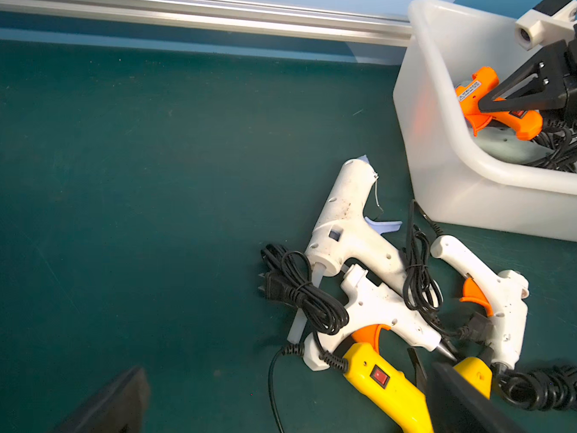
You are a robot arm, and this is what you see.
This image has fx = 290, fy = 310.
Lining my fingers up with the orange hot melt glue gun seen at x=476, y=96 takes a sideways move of 23.2 cm right.
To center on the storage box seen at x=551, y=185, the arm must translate right.
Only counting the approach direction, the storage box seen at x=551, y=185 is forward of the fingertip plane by 16.6 cm.
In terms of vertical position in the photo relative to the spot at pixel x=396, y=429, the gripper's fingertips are further up.
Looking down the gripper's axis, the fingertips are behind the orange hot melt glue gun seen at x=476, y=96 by 31.0 cm.
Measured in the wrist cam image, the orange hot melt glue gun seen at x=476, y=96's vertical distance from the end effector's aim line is 3.5 cm up.
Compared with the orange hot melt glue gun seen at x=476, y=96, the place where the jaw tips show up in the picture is lower.
